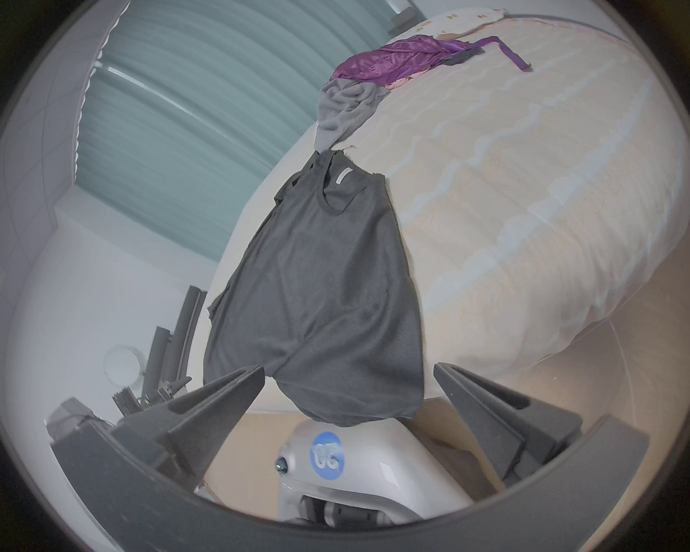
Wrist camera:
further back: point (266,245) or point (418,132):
point (266,245)
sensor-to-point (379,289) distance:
0.138m
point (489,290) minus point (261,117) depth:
-1.050m
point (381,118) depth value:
0.289m
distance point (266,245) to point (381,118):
0.347m
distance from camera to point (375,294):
0.138m
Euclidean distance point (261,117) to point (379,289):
1.782m
